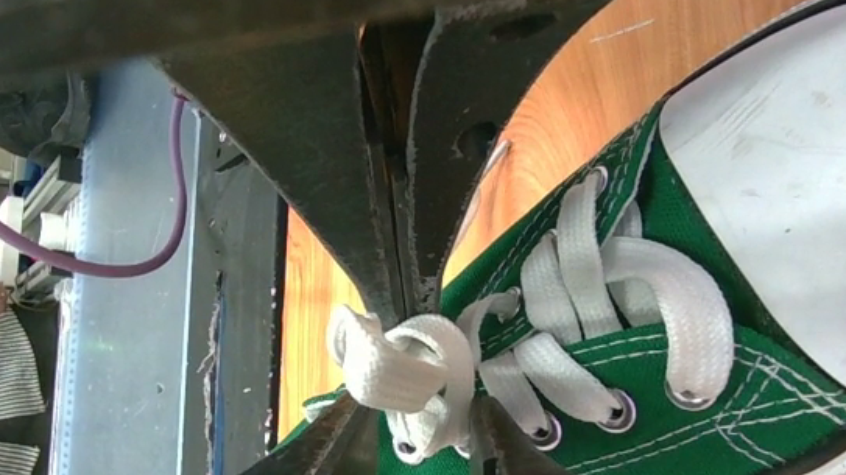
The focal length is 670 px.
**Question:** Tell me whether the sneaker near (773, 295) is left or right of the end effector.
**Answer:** right

